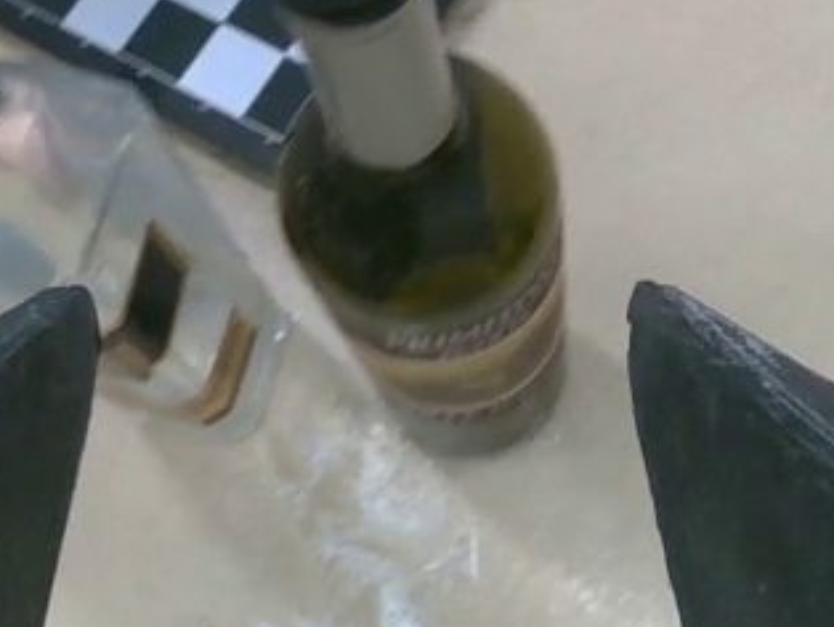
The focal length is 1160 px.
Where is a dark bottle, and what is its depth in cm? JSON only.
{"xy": [415, 155], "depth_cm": 25.5}
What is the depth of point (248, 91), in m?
0.508
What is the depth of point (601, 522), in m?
0.429
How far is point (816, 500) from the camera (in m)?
0.089
